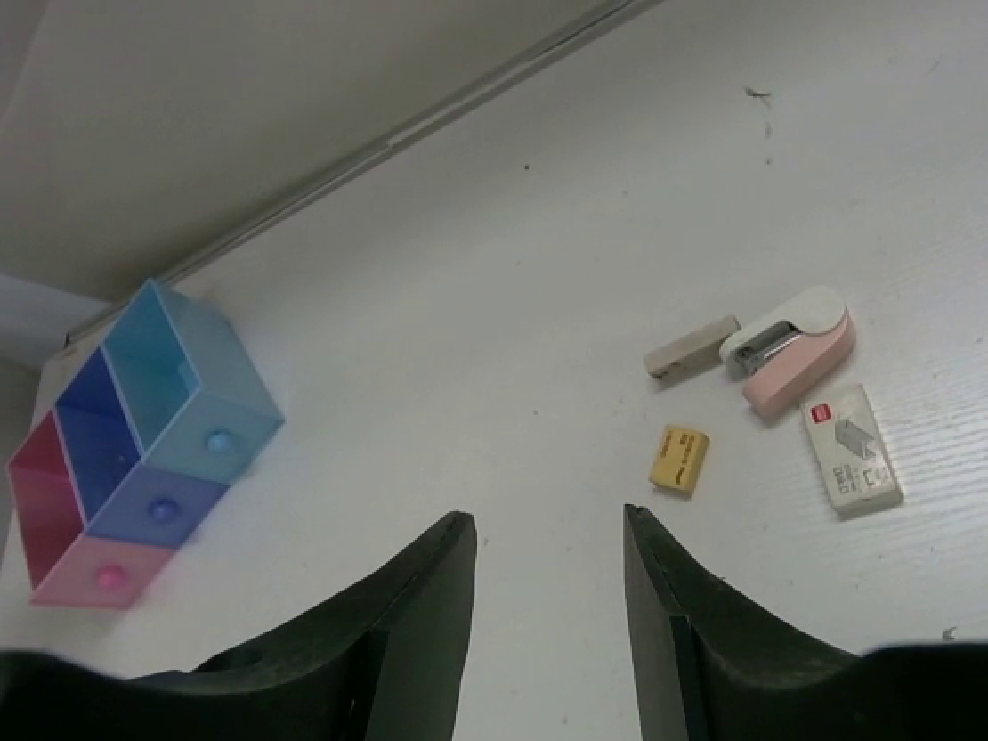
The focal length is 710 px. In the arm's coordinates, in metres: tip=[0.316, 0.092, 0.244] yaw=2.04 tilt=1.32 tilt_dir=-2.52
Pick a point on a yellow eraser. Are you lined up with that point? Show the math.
Yellow eraser: pixel (682, 449)
Where the gripper would land if it went straight down: (801, 635)
Error right in the picture ≈ -0.045 m
Error up in the picture ≈ 0.096 m
Picture right, in the arm's axes = (cos(yaw), sin(yaw)) = (cos(2.04), sin(2.04)) = (-0.452, 0.892)
Picture up, in the arm's axes = (-sin(yaw), cos(yaw)) = (-0.892, -0.452)
Move = error right × picture right + error up × picture up = -0.045 × (-0.452, 0.892) + 0.096 × (-0.892, -0.452) = (-0.065, -0.084) m
Target = tip + move = (0.316, 0.092) + (-0.065, -0.084) = (0.251, 0.008) m
Distance to move = √((-0.065)² + (-0.084)²) = 0.106 m
Lined up (within 0.02 m)? 0.106 ≥ 0.02, so no
